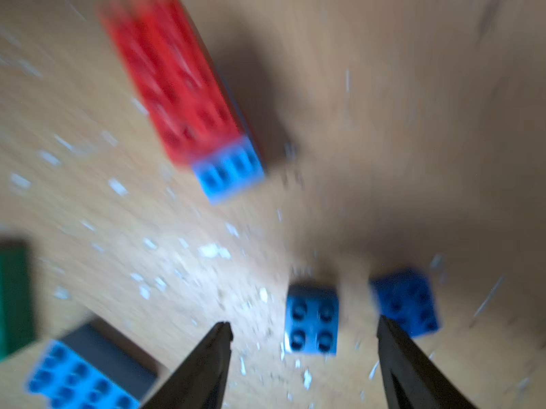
**Question:** What is the distance between the surface at (x=68, y=229) and the dark-blue squares located at (x=310, y=320), measured point to point?
**Answer:** 17.1cm.

**Question:** Estimate how far from the lens the dark-blue squares located at (x=310, y=320) is.
**Answer:** 13.4cm.

**Question:** Estimate the true distance between the surface at (x=94, y=115) and the surface at (x=258, y=101).
**Answer:** 11.1cm.

**Question:** Length of the straight line joining the surface at (x=531, y=337) and the surface at (x=332, y=140)?
**Answer:** 17.7cm.

**Question:** Looking at this photo, what's the depth of the surface at (x=258, y=101)?
**Answer:** 15.1cm.

**Question:** depth of the surface at (x=305, y=38)
**Answer:** 14.6cm.

